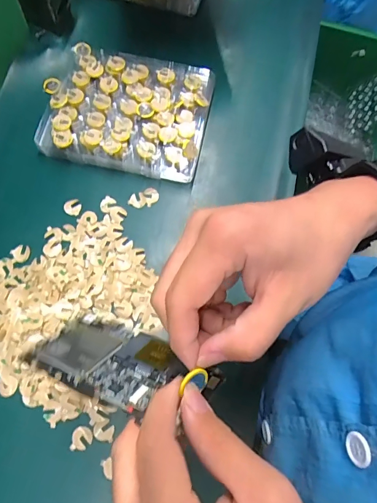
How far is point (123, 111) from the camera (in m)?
0.413
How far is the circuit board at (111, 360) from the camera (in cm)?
25.0
